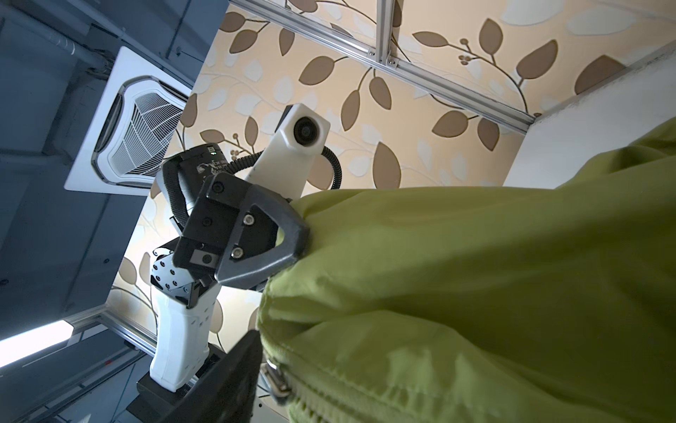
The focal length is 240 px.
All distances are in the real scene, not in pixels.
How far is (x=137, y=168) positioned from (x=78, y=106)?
0.468m

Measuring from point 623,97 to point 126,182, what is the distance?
259.5cm

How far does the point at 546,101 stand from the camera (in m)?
0.538

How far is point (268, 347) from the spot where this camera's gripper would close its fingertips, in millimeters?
48

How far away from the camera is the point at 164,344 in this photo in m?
0.338

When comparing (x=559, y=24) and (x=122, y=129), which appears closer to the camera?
(x=559, y=24)

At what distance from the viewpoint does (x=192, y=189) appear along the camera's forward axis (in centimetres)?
24.3

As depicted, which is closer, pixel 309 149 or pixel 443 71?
pixel 309 149

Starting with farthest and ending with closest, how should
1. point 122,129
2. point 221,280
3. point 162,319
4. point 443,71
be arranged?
point 122,129 → point 443,71 → point 162,319 → point 221,280

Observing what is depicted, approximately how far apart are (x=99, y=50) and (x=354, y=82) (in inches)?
77.65

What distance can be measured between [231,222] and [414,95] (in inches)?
25.72

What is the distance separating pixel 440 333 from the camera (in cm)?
9.6

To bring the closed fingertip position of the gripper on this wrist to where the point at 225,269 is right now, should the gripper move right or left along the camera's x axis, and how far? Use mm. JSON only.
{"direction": "left", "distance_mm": 83}

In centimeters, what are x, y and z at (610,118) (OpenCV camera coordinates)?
(39.1, -12.1, 35.0)

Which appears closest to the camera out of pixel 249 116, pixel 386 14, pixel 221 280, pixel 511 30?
pixel 221 280

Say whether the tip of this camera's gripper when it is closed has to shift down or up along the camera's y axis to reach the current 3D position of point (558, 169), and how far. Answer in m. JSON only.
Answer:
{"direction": "up", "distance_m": 0.111}

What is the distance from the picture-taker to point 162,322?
1.048 ft

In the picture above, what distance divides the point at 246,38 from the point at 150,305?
2.789ft

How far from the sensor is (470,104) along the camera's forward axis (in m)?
0.643

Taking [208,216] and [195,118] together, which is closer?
[208,216]

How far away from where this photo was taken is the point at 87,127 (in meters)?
1.562

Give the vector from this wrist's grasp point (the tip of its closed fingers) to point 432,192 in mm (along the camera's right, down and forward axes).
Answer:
(56, -59, 59)

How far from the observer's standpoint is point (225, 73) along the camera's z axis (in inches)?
29.22

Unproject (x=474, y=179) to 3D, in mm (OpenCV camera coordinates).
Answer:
(356, -69, 659)

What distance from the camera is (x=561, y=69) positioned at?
0.449 m

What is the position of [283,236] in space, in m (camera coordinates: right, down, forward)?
(-0.040, 0.018, 0.151)

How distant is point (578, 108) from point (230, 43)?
90.4 centimetres
